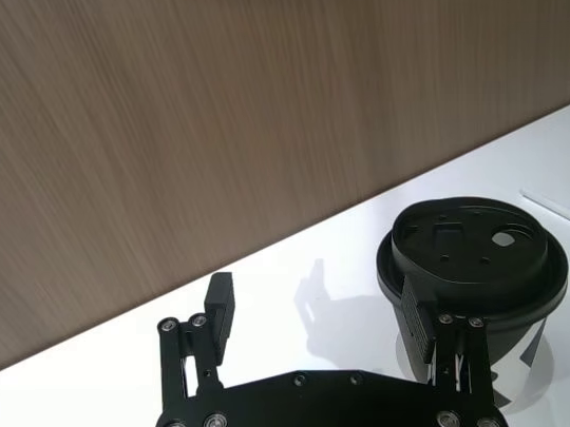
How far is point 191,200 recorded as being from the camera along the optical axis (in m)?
0.365

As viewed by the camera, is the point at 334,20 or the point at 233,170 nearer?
the point at 334,20

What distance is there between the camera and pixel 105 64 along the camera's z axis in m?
0.284

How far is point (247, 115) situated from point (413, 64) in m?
0.162

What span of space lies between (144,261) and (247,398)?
0.302 metres

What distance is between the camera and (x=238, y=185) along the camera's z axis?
374mm

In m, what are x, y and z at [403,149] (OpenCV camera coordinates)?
(0.124, -0.067, 0.426)

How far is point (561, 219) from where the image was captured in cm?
35.4

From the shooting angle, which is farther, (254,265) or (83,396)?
(254,265)

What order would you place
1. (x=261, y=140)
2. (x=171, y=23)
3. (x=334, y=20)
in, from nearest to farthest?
(x=171, y=23), (x=334, y=20), (x=261, y=140)

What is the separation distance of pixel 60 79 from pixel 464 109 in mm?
372

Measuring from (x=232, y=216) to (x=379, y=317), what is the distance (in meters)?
0.160

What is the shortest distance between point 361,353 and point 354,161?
189mm

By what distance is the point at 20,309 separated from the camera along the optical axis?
0.360 metres

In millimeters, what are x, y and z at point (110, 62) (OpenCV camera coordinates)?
(-118, -102, 284)

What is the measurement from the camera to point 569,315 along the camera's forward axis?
0.276 metres

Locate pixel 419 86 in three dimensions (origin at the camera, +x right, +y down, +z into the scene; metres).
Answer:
(0.129, -0.121, 0.389)

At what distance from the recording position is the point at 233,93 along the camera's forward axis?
12.85 inches

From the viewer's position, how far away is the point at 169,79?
304 millimetres

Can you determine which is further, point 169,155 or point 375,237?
point 375,237

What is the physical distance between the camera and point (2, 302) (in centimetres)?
35.1

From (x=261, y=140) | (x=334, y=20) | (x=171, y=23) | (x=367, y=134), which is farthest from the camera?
(x=367, y=134)

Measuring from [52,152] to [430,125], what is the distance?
342mm
